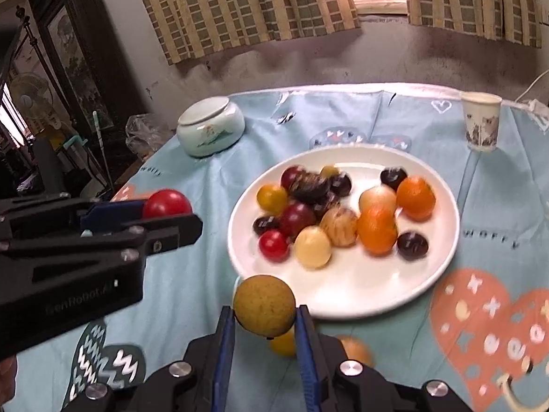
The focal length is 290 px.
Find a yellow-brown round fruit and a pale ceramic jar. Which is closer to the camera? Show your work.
Yellow-brown round fruit: pixel (263, 300), depth ≈ 11.1 cm
Pale ceramic jar: pixel (212, 125), depth ≈ 48.5 cm
Compare the depths: 11.1 < 48.5
Closer to the camera: yellow-brown round fruit
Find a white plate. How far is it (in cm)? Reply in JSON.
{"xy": [357, 286], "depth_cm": 26.2}
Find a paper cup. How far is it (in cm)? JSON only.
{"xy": [481, 108], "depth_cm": 28.9}
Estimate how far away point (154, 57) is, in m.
1.22
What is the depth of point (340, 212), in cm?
28.4
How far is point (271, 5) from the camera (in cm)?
71.3
